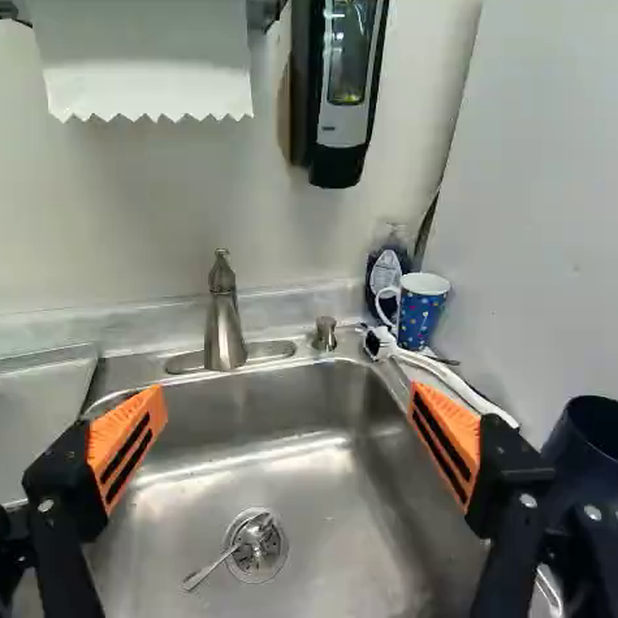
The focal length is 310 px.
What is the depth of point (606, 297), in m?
0.329
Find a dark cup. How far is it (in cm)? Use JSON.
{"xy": [612, 471], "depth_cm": 25.7}
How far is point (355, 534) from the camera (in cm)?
53.8
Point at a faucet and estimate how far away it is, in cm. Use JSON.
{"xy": [224, 354], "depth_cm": 59.1}
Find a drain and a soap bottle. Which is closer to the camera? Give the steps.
Drain: pixel (255, 562), depth ≈ 51.8 cm
Soap bottle: pixel (389, 259), depth ≈ 60.8 cm
Depths: 51.8 < 60.8
Closer to the camera: drain
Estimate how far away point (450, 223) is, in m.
0.556
